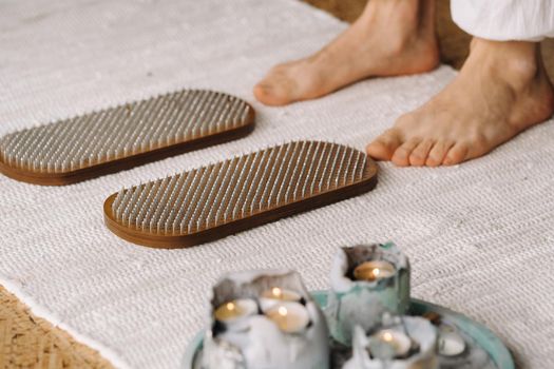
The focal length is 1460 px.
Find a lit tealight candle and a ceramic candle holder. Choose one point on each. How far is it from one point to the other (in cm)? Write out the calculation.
Lit tealight candle: at (235, 310), depth: about 121.8 cm
Ceramic candle holder: at (366, 288), depth: about 122.7 cm
Offset across the image: about 11.1 cm
Depth offset = 122.7 - 121.8 = 0.9 cm
Distance = sqrt(offset across the image^2 + depth offset^2) = sqrt(11.1^2 + 0.9^2) = 11.1 cm
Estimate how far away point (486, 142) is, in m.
1.63
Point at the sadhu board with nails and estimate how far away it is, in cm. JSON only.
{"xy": [239, 194], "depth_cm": 154.0}
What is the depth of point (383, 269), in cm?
126.1
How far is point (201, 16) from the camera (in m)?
2.08
